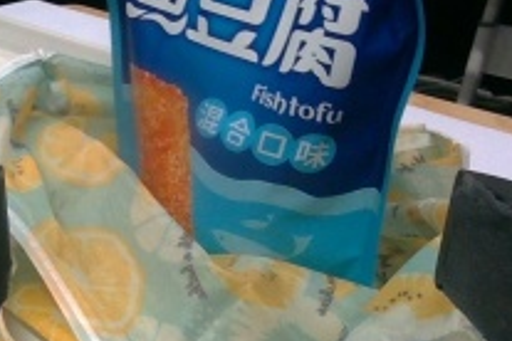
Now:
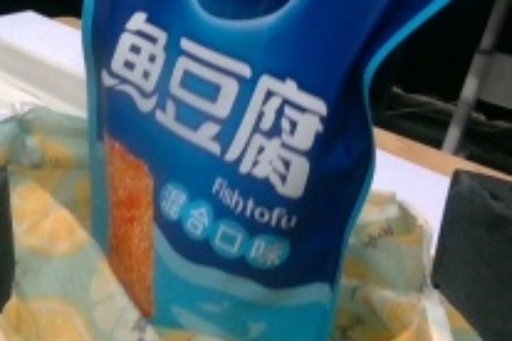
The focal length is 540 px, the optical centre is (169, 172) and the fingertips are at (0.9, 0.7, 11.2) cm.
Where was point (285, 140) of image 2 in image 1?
[328, 28]
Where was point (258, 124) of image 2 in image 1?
[297, 20]
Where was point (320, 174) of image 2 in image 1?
[366, 59]
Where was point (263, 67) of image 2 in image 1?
out of view
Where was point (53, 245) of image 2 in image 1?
[88, 176]
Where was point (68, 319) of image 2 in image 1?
[109, 246]
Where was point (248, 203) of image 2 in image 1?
[291, 103]
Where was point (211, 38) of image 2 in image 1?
out of view
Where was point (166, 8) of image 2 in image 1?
out of view
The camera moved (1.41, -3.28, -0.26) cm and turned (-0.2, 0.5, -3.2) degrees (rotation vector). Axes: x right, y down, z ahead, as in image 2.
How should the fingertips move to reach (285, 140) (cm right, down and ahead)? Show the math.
Same point in image 1: (328, 28)
Lens distortion: small
Corrected for the turn = (328, 28) rotated by (0.2, -0.5, 3.2) degrees = (331, 35)
Disparity in y = 35 − 140 = -105 px
Pixels from centre = 35 − 172 = -137 px
Depth = (focal length × move down − pixels from centre × move ahead) ÷ disparity = (540 × (-3.28) − (-137) × (-0.26)) ÷ (-105) = (-1771.2 − 35.62) ÷ (-105) = -1806.82 ÷ (-105) = 17.2 cm
Right of the camera = (x − centre x) × depth ÷ focal length = (285 − 169) × 17.2 ÷ 540 = 3.7 cm
Down from the camera = (y − centre y) × depth ÷ focal length = (140 − 172) × 17.2 ÷ 540 = -1.0 cm
Offset = (right, down, depth) − fingertips = (3.7, -1.0, 17.2) − (0.9, 0.7, 11.2) = (2.8, -1.7, 6.0) cm
Is that point where the fingertips would close? no
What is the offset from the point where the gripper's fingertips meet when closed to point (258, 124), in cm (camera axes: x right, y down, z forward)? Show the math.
Same point in image 1: (297, 20)
Lens distortion: small
Corrected for the turn = (297, 20) rotated by (0.2, -0.5, 3.2) degrees = (300, 26)
Disparity in y = 26 − 124 = -98 px
Pixels from centre = 26 − 172 = -146 px
Depth = (focal length × move down − pixels from centre × move ahead) ÷ disparity = (540 × (-3.28) − (-146) × (-0.26)) ÷ (-98) = (-1771.2 − 37.96) ÷ (-98) = -1809.16 ÷ (-98) = 18.5 cm
Right of the camera = (x − centre x) × depth ÷ focal length = (258 − 169) × 18.5 ÷ 540 = 3.0 cm
Down from the camera = (y − centre y) × depth ÷ focal length = (124 − 172) × 18.5 ÷ 540 = -1.6 cm
Offset = (right, down, depth) − fingertips = (3.0, -1.6, 18.5) − (0.9, 0.7, 11.2) = (2.1, -2.3, 7.3) cm
Is that point where the fingertips would close? no
